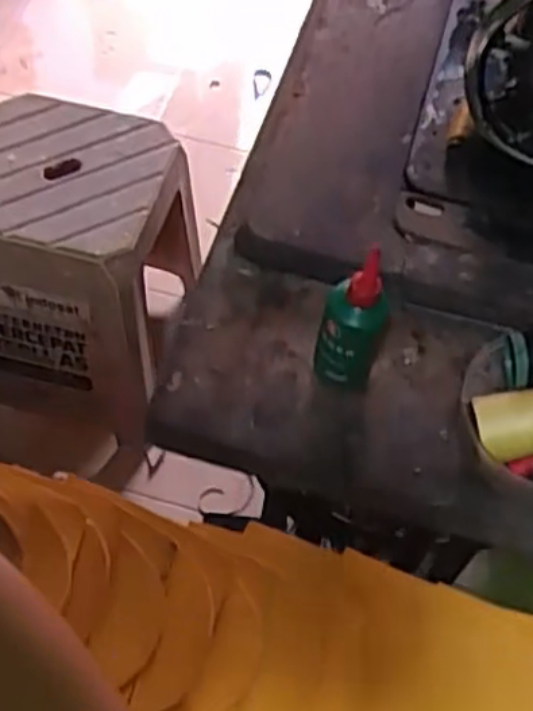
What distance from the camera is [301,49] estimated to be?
83.5cm

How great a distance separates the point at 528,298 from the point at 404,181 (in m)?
0.144

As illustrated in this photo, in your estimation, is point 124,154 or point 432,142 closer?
point 432,142

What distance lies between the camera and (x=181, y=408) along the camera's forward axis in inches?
25.43

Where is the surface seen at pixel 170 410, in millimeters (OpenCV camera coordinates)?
(-70, 41, 644)

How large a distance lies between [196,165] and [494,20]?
4.691ft

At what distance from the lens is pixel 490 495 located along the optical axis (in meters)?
0.603

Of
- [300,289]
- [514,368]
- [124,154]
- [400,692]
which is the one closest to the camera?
[400,692]

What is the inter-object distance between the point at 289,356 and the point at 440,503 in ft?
0.499

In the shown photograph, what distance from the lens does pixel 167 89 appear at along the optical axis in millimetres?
2087

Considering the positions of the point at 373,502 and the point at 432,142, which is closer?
the point at 373,502

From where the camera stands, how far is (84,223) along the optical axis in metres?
1.197

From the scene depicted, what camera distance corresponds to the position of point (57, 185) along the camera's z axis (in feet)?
4.079

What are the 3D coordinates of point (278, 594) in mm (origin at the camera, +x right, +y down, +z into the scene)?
(8, 146, 528)

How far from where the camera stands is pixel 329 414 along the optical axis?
0.646 meters

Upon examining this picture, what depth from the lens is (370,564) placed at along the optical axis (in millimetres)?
546

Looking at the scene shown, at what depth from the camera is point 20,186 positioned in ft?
4.084

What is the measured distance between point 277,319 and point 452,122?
22.7 centimetres

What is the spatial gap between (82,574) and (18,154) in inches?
34.98

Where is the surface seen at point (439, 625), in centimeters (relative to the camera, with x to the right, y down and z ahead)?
(10.3, 16.1, 52.3)

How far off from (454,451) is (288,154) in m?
0.297

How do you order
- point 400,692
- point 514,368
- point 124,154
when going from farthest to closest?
1. point 124,154
2. point 514,368
3. point 400,692
